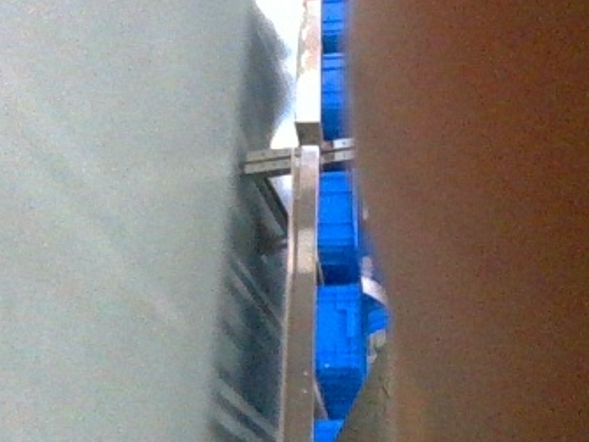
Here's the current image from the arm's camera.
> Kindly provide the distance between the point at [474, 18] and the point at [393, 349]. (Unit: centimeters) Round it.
Straight line: 4 cm.
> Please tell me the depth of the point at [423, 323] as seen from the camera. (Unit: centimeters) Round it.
Close to 6 cm.
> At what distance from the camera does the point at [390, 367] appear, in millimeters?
The point at [390, 367] sits about 82 mm away.
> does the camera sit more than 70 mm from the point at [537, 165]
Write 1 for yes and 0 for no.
0
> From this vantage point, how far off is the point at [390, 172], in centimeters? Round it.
About 6 cm from the camera.
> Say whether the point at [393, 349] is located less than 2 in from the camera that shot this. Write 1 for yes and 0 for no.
0
